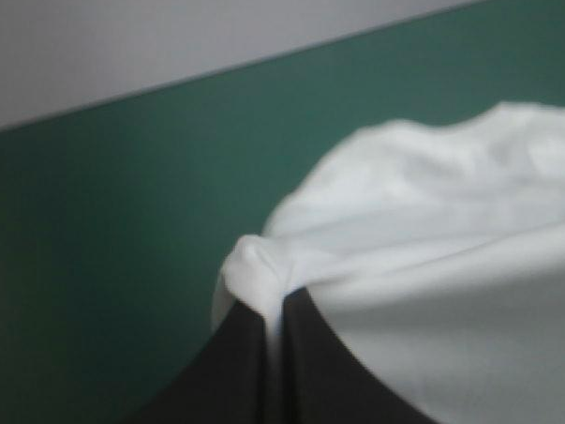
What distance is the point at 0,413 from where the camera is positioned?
32.1 cm

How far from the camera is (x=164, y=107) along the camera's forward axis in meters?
0.434

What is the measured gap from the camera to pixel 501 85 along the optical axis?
47.0 cm

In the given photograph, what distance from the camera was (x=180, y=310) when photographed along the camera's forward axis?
358 mm

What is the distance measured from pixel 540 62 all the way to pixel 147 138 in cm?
40.7

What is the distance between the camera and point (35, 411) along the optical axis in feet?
1.057

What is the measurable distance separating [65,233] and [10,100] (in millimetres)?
143

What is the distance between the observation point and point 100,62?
17.09 inches

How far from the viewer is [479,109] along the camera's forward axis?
0.456m

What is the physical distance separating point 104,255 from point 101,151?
3.88 inches

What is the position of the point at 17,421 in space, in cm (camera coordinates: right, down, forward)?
(-18.2, 14.3, 32.3)

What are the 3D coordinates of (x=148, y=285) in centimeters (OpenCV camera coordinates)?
(-10.5, 5.8, 36.5)

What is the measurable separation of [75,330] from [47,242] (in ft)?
0.252

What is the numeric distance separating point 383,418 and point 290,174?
0.354m

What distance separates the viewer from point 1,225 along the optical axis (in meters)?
0.376

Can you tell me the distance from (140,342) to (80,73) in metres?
0.256

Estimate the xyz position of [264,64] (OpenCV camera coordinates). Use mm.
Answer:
(-18, -150, 463)

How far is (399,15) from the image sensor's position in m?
0.502
